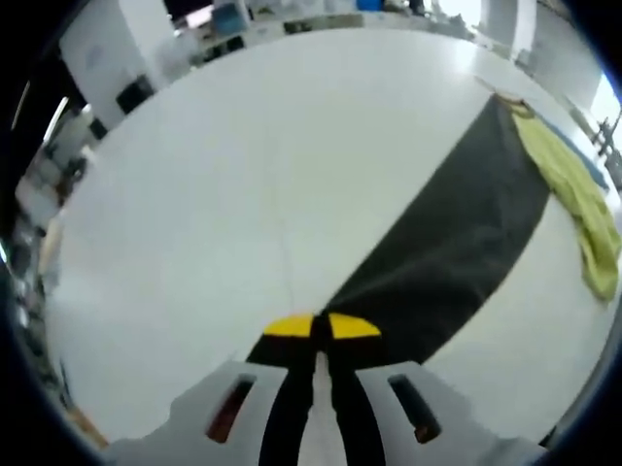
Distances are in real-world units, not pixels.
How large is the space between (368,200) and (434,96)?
21.9 centimetres

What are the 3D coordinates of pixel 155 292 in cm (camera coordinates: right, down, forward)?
(-15.2, 6.1, 14.3)

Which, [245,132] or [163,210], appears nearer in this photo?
[163,210]

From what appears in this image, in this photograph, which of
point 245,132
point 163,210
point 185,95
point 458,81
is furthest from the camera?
point 185,95

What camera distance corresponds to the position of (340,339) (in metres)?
0.08

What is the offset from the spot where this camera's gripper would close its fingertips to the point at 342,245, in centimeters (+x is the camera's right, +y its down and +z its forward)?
(1.9, -3.9, 1.7)

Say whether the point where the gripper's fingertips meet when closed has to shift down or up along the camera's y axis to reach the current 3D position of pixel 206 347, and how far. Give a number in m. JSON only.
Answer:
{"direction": "down", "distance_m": 0.038}

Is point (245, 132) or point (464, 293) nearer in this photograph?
point (464, 293)

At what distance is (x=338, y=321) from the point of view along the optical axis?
98 mm

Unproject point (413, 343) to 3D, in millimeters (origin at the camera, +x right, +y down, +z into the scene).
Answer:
(60, 73, 106)

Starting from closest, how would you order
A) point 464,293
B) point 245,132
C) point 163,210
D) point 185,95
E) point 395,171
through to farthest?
point 464,293 → point 395,171 → point 163,210 → point 245,132 → point 185,95

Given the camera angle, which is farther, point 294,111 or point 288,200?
point 294,111

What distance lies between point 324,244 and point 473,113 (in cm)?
28.3

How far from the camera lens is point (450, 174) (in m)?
0.15

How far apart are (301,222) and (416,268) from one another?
0.09 m

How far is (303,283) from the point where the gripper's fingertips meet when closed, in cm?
1.8

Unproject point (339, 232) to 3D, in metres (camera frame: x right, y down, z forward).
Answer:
(0.015, 0.003, 0.145)

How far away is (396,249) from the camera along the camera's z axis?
0.441ft

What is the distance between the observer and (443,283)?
0.12 meters

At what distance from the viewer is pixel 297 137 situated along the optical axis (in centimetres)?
19.8

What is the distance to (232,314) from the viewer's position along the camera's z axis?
129mm

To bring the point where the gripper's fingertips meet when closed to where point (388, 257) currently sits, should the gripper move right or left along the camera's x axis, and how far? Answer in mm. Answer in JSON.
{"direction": "right", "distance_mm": 50}

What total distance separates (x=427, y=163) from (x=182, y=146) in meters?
0.31

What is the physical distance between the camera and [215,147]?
8.48 inches

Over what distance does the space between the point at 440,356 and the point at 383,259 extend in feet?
0.26

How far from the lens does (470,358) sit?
91 mm
